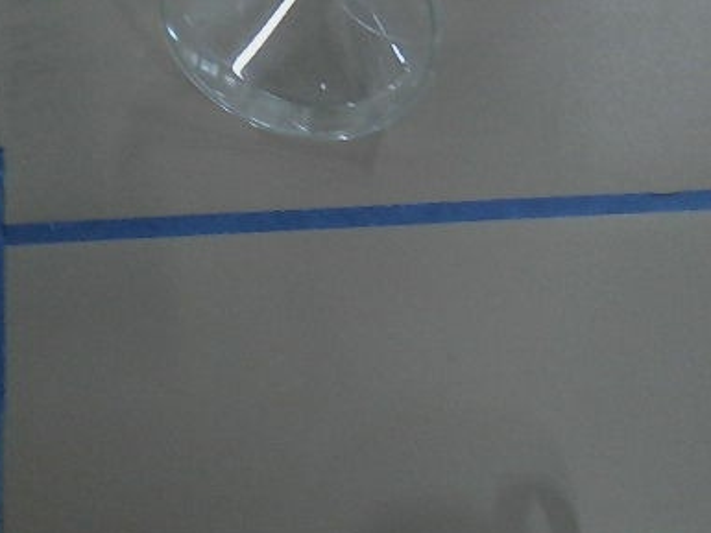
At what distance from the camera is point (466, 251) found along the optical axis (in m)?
0.388

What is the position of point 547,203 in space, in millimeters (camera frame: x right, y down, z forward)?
(88, -29, 391)

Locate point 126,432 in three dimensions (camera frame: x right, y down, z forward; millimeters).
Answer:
(-100, 73, 375)

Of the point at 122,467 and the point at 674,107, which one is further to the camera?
the point at 674,107

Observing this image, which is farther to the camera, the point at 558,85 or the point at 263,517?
the point at 558,85

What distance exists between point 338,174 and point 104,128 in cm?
10.7

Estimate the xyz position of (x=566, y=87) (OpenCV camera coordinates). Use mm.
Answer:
(97, -83, 399)

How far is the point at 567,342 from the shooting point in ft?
1.252

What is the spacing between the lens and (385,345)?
1.250 ft

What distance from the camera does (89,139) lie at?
395 millimetres

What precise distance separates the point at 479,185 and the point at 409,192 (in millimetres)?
32

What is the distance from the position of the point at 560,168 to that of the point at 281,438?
0.576 ft

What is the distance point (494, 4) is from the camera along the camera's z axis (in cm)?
40.5

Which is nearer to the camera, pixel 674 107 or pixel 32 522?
pixel 32 522

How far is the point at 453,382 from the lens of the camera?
379 mm

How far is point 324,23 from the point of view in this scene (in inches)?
15.89

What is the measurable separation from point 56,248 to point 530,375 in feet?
0.719

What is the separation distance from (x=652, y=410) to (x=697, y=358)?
0.031 metres

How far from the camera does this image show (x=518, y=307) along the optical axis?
38.4cm

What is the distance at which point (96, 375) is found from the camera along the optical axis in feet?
1.244

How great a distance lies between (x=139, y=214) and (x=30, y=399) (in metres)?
0.094
